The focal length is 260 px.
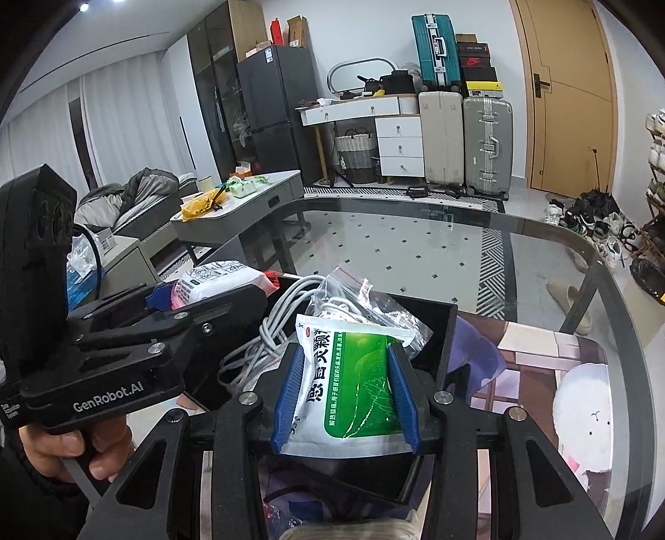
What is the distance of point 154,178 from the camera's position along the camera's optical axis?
1.325m

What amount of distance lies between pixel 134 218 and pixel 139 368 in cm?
181.2

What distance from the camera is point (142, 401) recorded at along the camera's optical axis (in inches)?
2.45

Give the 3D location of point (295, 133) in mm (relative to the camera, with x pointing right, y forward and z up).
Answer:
(-430, 1891, 1332)

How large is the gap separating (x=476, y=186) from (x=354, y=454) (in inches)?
74.82

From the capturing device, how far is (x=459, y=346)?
20.9cm

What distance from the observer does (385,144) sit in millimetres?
1687

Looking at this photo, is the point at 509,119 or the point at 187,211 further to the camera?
the point at 509,119

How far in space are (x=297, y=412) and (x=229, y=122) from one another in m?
2.988

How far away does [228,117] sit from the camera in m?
2.076

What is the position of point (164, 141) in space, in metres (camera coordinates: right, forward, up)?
(-2.376, 2.304, 1.927)

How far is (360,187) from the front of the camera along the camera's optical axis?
1987 mm

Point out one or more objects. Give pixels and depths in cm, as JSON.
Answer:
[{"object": "green sachet", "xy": [353, 386], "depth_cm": 10.9}]

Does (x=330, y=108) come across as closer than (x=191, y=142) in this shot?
Yes

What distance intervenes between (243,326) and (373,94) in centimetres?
201.6

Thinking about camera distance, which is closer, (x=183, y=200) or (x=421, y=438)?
(x=421, y=438)

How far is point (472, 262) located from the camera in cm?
32.4

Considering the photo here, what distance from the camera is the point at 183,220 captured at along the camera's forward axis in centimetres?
103.3
